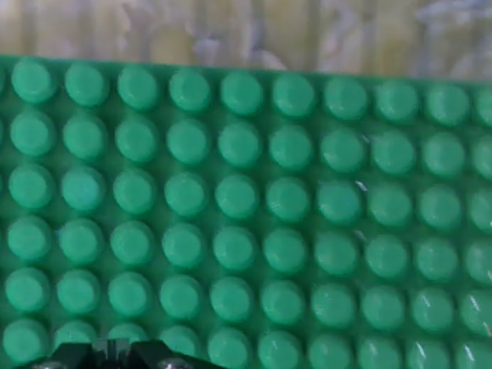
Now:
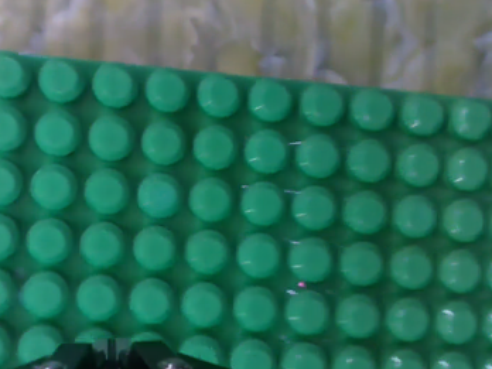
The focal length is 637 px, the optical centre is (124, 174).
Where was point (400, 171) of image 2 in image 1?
[326, 157]
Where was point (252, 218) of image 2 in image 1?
[178, 210]
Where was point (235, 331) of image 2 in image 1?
[163, 315]
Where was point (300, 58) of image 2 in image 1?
[235, 40]
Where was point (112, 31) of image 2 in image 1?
[44, 20]
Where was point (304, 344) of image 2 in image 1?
[230, 326]
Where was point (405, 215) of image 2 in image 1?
[329, 199]
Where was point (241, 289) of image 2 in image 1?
[167, 275]
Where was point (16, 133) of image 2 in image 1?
out of view
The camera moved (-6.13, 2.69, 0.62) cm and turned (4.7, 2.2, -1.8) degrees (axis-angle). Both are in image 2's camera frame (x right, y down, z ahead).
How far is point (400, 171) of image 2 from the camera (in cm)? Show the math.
Match in image 1: (326, 157)
Lens distortion: small
With the camera's turn undone = (326, 157) rotated by (-4.7, -2.2, 1.8) degrees = (299, 215)
Shift in x = 299 - 400 = -101 px
Pixels from centre = 299 - 124 = 175 px
Depth = (focal length × move right - pixels from centre × move ahead) / shift = (637 × (-6.13) - 175 × 0.62) / (-101) = (-3904.81 - 108.5) / (-101) = -4013.31 / (-101) = 39.7 cm
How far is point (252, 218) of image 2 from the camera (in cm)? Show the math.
Match in image 1: (178, 210)
Lens distortion: small
With the camera's turn undone = (178, 210) rotated by (-4.7, -2.2, 1.8) degrees = (152, 264)
Shift in x = 152 - 252 = -100 px
Pixels from centre = 152 - 124 = 28 px
Depth = (focal length × move right - pixels from centre × move ahead) / shift = (637 × (-6.13) - 28 × 0.62) / (-100) = (-3904.81 - 17.36) / (-100) = -3922.17 / (-100) = 39.2 cm
